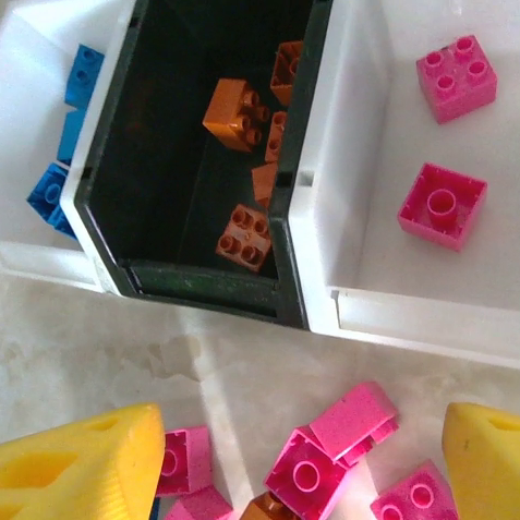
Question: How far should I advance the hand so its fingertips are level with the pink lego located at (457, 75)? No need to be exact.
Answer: 17 cm

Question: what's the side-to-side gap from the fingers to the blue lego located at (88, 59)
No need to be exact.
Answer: Left: 15 cm

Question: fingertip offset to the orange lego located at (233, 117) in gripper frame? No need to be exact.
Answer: Left: 4 cm, then up: 4 cm, then forward: 19 cm

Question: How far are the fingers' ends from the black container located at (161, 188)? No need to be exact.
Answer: 20 cm

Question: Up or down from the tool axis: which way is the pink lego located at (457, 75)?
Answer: Up

